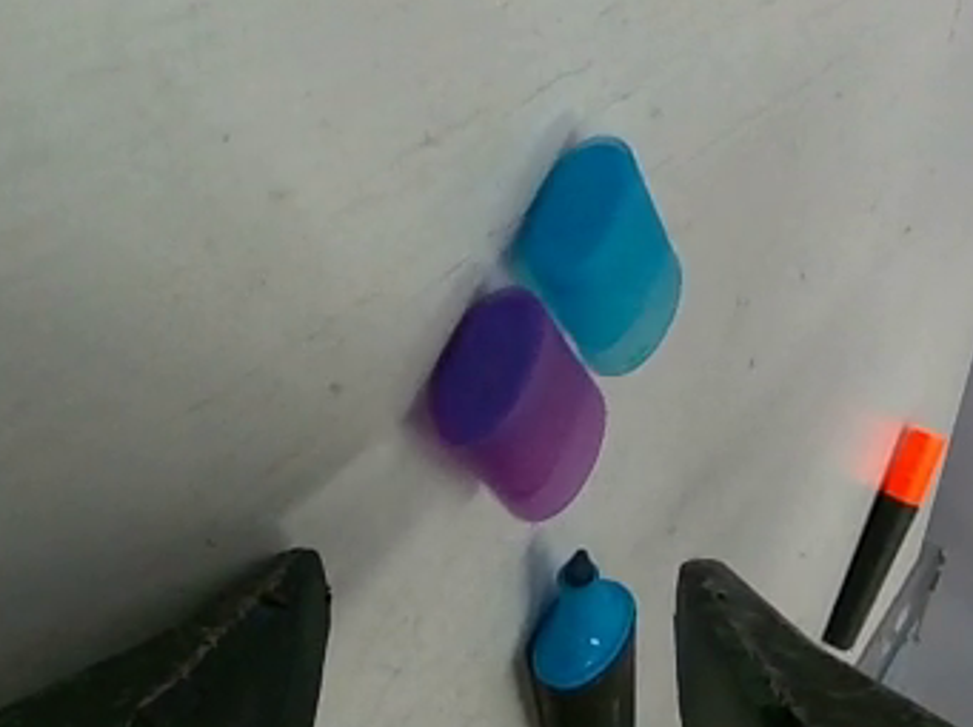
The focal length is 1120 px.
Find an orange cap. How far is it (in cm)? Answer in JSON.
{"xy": [911, 471], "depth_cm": 49.2}
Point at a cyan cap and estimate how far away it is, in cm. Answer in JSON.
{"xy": [594, 252], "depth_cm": 16.5}
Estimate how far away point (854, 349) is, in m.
0.373
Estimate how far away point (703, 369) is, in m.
0.258
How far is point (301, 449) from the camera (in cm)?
14.3
